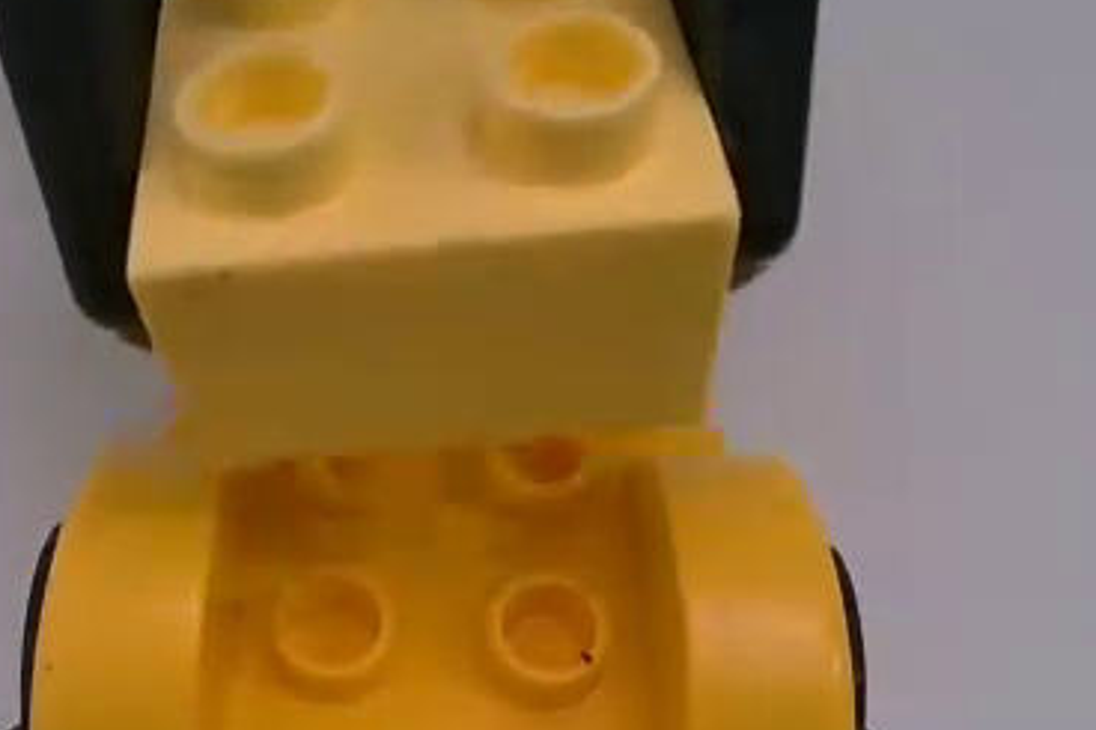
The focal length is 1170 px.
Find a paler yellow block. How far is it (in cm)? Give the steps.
Location: (433, 219)
Opposite edges: (141, 184), (714, 131)
Size in pixels = √((714 − 141)² + (184 − 131)²) = 575 px
Real size ≈ 3.2 cm
Distance from the camera = focal length × real size ÷ size in pixels = 1170 × 3.2 ÷ 575 = 6.5 cm
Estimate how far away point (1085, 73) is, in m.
0.161
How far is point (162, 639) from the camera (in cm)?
7.6
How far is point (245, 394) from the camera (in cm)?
7.0
